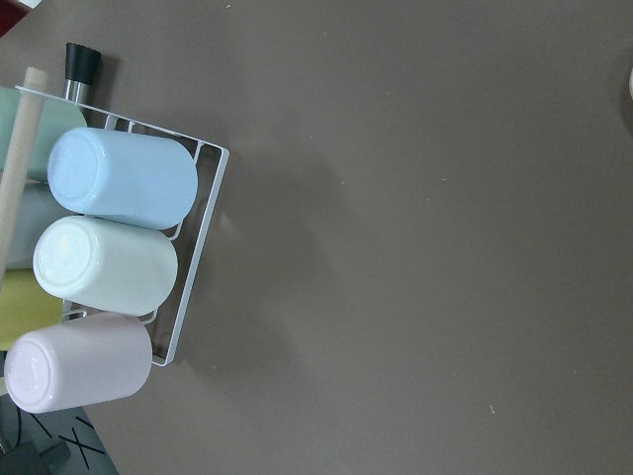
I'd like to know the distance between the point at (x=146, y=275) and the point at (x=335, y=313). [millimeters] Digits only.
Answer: 171
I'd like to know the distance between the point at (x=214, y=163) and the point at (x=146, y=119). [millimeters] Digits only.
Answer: 86
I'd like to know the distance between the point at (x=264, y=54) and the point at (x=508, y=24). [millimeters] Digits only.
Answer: 215
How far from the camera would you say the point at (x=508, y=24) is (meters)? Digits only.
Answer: 0.385
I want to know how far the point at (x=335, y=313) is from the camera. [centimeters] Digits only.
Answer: 42.6
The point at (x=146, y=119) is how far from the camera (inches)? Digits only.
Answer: 18.1
